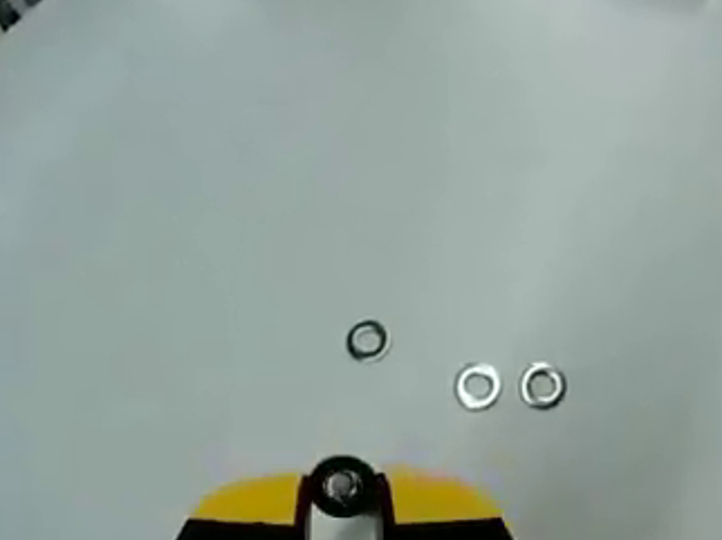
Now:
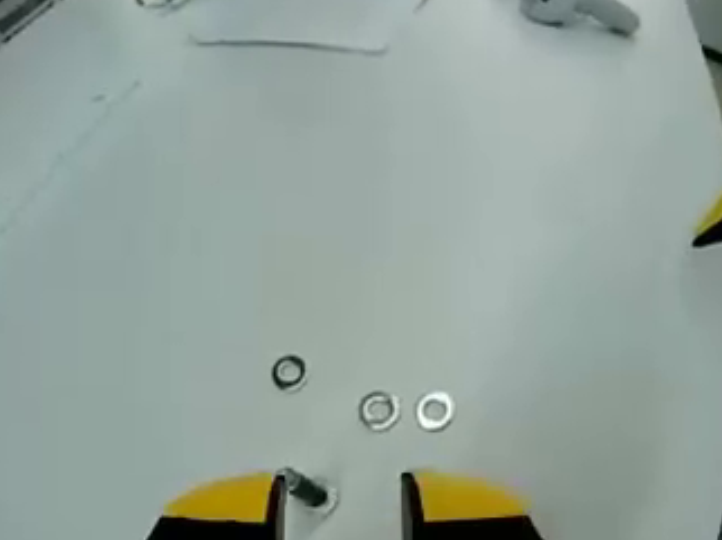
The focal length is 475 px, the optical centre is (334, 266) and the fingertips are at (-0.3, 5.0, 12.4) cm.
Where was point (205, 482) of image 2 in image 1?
[236, 480]
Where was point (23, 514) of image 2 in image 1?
[45, 502]
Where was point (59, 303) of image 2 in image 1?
[91, 272]
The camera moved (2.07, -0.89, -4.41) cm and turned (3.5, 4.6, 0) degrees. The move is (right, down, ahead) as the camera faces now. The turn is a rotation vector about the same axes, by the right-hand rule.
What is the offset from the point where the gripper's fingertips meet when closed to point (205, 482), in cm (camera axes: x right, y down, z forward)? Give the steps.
In image 1: (236, 480)
Lens distortion: too large to triangulate
Depth by eye ≈ 21.8 cm
Right of the camera ≈ -6.6 cm
Down from the camera ≈ 11.0 cm
From the fingertips = (right, down, depth) - fingertips = (-6.6, 11.0, 21.8) - (-0.3, 5.0, 12.4) = (-6.3, 6.0, 9.4) cm
Would the fingertips close on that exact spot? no
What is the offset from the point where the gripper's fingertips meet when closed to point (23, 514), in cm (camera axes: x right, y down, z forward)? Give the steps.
In image 1: (45, 502)
Lens distortion: too large to triangulate
Depth by eye ≈ 21.3 cm
Right of the camera ≈ -18.9 cm
Down from the camera ≈ 15.0 cm
From the fingertips = (right, down, depth) - fingertips = (-18.9, 15.0, 21.3) - (-0.3, 5.0, 12.4) = (-18.6, 10.0, 8.9) cm
Would the fingertips close on that exact spot? no
